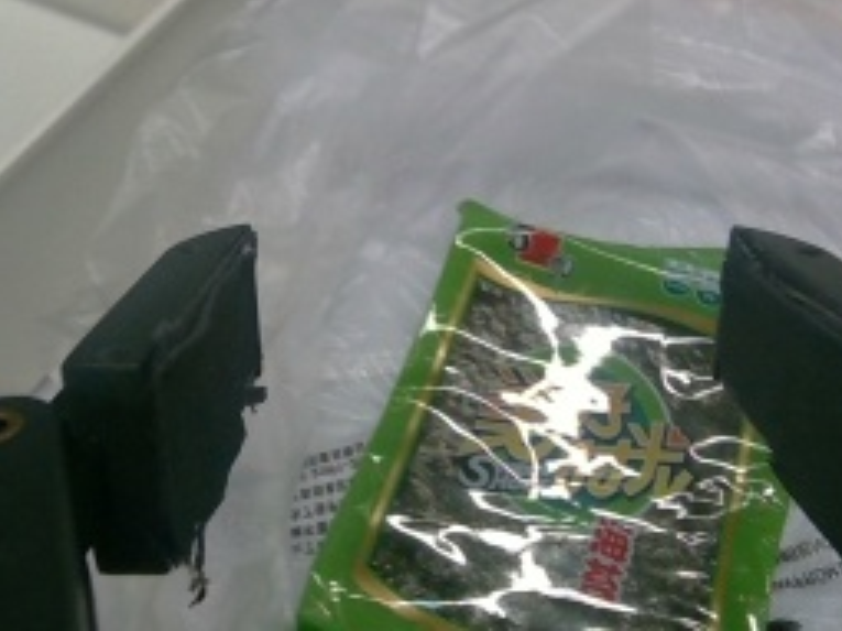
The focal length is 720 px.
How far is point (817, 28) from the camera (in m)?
0.215
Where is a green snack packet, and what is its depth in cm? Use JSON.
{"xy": [556, 447], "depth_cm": 18.9}
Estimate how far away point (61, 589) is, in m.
0.047
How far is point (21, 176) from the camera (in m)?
0.201
